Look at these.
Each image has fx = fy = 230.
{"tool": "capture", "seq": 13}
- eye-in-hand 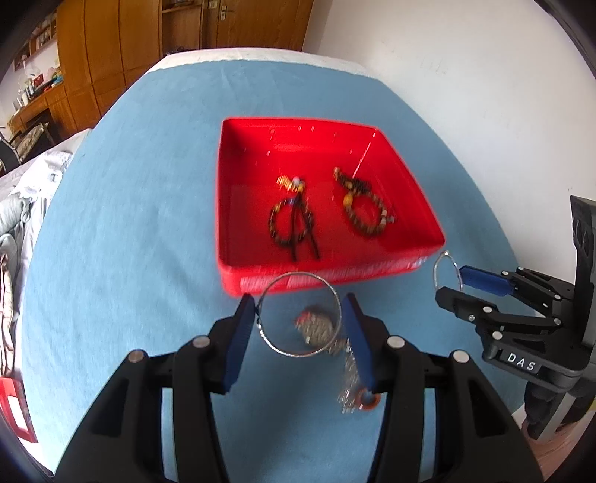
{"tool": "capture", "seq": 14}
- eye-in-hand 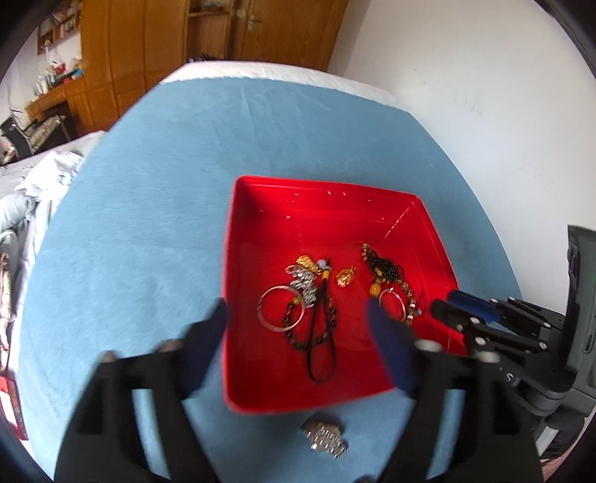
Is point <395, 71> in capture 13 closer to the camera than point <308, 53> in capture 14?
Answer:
yep
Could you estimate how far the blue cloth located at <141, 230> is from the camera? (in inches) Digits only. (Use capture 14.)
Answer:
9.7
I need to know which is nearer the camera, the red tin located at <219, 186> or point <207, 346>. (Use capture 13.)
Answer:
point <207, 346>
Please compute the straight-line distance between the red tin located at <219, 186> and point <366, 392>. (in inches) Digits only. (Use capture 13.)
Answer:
10.1
